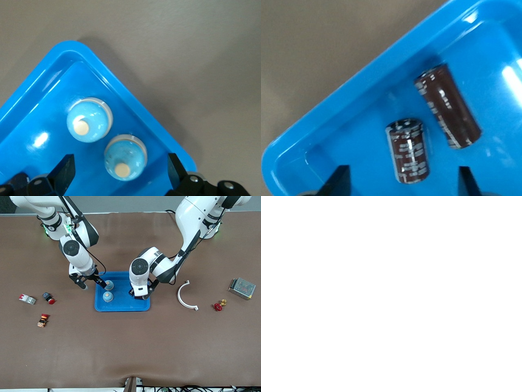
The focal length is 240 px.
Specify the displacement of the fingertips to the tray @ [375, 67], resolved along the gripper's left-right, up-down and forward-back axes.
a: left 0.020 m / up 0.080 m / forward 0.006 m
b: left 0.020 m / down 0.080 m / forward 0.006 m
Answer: a
